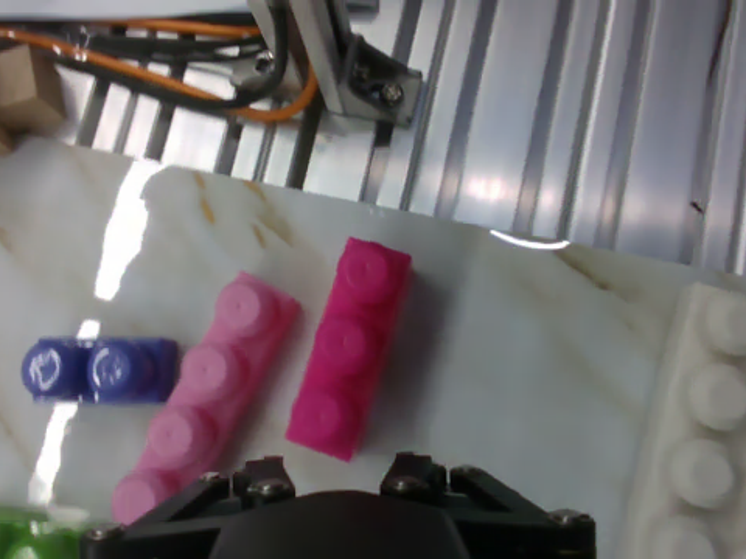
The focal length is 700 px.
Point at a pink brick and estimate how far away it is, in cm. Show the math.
Location: (353, 336)
Endpoints: (319, 450), (382, 247)
Size in pixels = sqrt((382 - 319)^2 + (450 - 247)^2) = 213 px
True size ≈ 8.8 cm
Distance from the camera = focal length * true size / size in pixels = 700 * 8.8 / 213 = 28.9 cm
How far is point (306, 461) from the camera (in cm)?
34.0
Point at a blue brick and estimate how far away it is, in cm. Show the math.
Location: (104, 370)
Endpoints: (99, 402), (100, 339)
Size in pixels = sqrt((100 - 99)^2 + (402 - 339)^2) = 63 px
True size ≈ 2.9 cm
Distance from the camera = focal length * true size / size in pixels = 700 * 2.9 / 63 = 32.2 cm
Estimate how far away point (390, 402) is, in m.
0.341
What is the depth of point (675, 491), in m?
0.290
